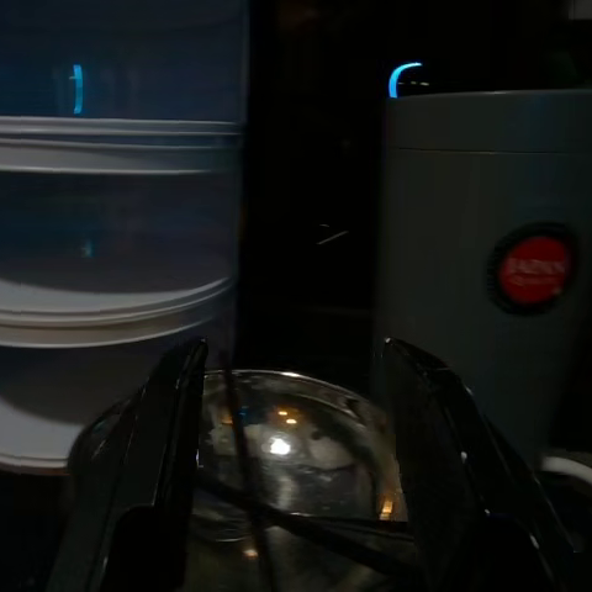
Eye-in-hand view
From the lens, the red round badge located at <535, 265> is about 247 mm away.
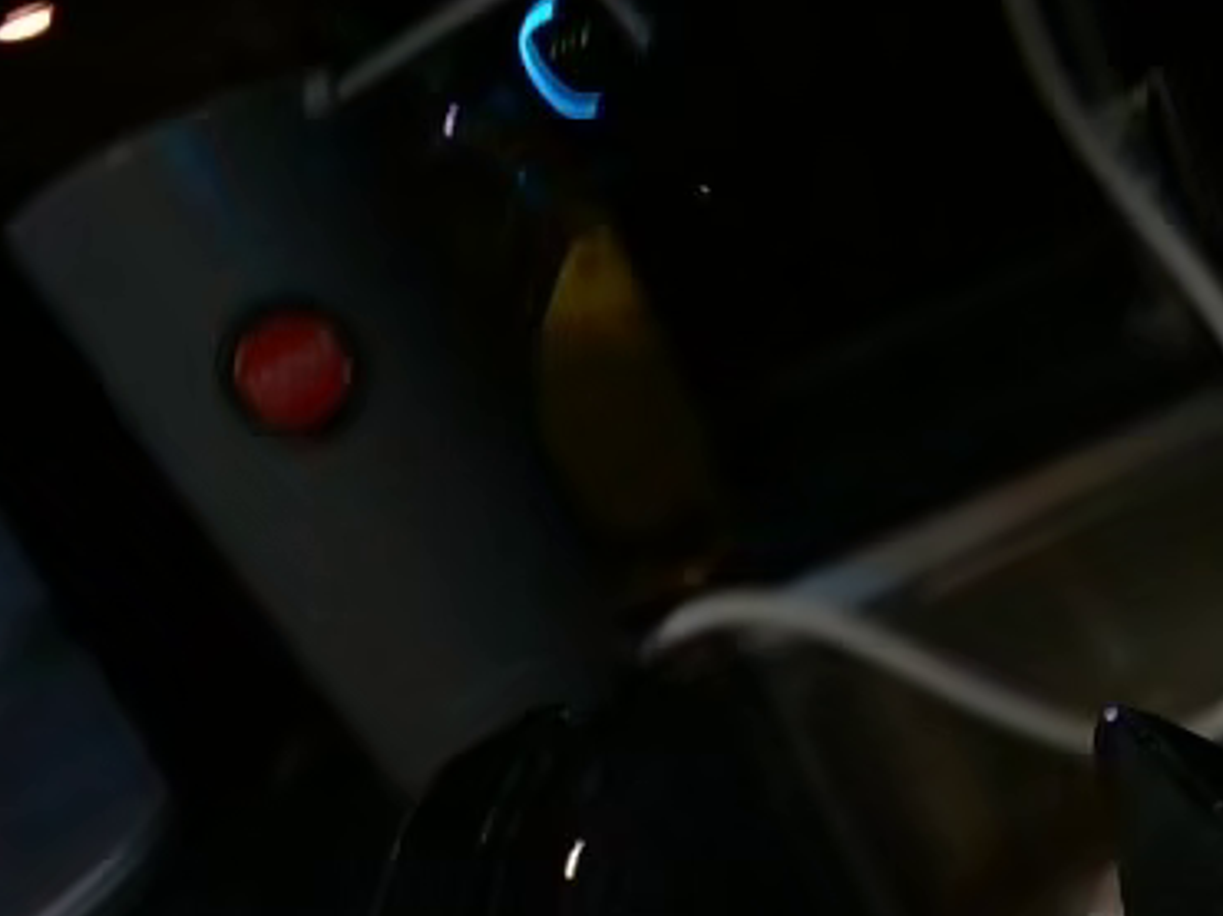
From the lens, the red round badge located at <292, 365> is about 431 mm away.
